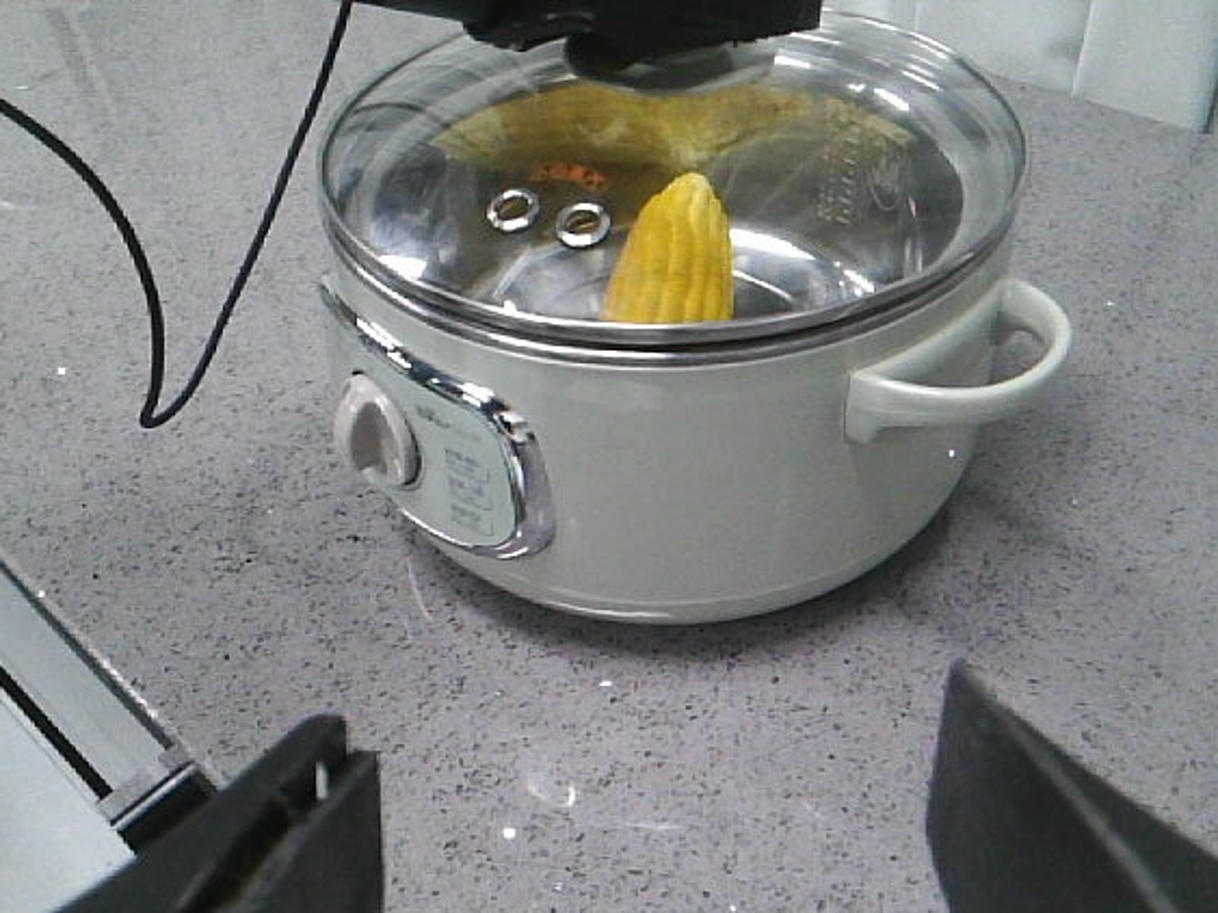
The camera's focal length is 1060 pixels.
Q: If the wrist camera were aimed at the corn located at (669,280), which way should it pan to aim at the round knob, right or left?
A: left
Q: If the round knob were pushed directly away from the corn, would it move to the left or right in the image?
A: left
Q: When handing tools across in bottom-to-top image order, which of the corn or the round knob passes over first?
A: the round knob
